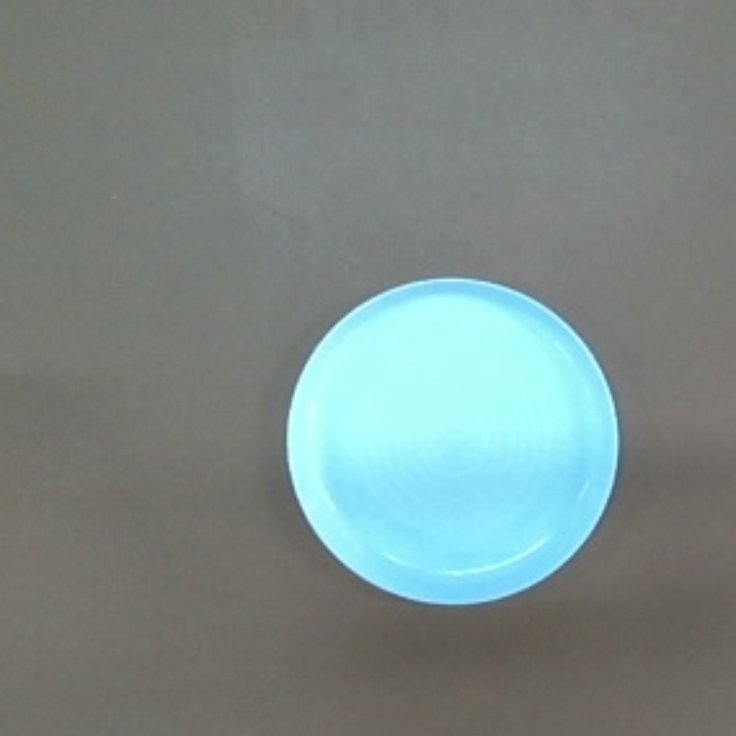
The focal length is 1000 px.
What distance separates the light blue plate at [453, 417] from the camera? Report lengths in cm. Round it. 57 cm
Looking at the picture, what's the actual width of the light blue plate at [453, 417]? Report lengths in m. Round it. 0.18 m
